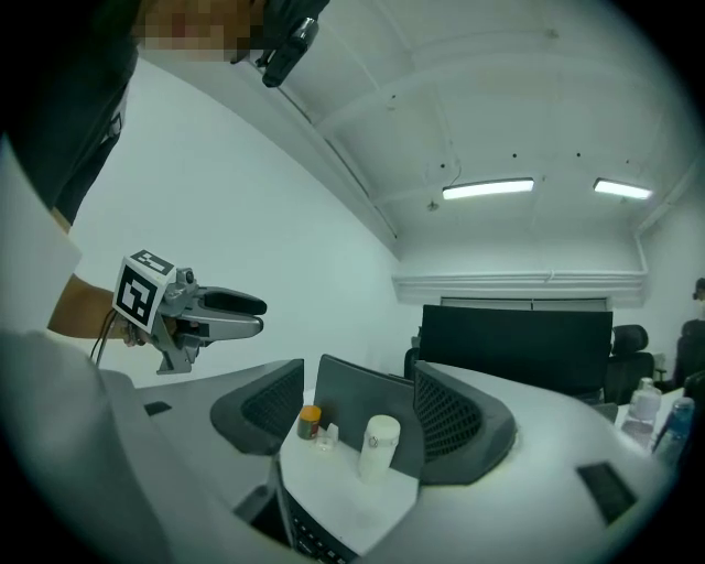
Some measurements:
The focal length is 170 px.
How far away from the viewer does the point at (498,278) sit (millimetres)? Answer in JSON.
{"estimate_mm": 2183}
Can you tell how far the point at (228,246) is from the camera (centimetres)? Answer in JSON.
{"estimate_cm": 94.0}
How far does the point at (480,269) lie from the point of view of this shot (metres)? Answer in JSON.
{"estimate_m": 2.505}
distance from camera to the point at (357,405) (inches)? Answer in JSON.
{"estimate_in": 15.5}
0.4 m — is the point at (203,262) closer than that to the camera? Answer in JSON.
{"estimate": false}
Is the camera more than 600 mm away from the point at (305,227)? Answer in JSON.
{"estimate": true}
